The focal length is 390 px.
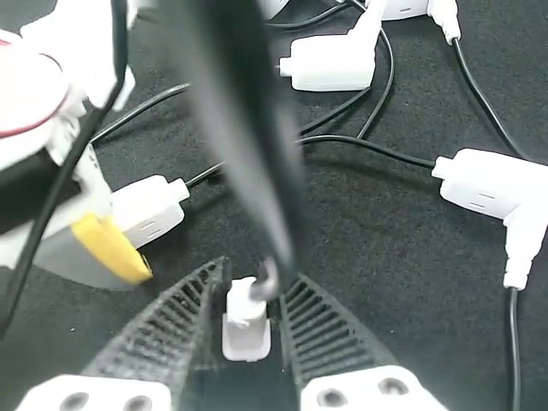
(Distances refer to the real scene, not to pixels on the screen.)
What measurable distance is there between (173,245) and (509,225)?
16.6 centimetres

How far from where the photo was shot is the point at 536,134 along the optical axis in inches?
8.44

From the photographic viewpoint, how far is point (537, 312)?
0.179 m

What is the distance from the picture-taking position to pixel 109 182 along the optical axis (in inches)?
8.49

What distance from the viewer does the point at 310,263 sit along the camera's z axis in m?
0.193

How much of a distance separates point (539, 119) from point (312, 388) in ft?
0.714

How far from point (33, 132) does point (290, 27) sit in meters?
0.195

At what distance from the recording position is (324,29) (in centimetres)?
25.1

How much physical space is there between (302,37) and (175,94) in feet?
0.291

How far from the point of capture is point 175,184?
0.191 metres

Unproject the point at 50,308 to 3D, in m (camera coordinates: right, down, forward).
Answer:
(-0.106, 0.053, 0.190)

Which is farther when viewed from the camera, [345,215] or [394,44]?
[394,44]

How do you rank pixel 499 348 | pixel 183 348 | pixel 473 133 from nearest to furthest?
pixel 183 348, pixel 499 348, pixel 473 133

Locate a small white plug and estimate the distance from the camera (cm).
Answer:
(247, 324), 11.7 cm

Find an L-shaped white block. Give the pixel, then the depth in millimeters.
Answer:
(493, 193), 183 millimeters

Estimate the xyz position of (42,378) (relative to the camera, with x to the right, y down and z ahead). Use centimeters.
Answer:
(-10.4, 8.2, 17.8)

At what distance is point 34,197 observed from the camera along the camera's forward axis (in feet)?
0.369

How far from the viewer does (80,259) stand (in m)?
0.141

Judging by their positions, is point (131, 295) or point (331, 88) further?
point (331, 88)
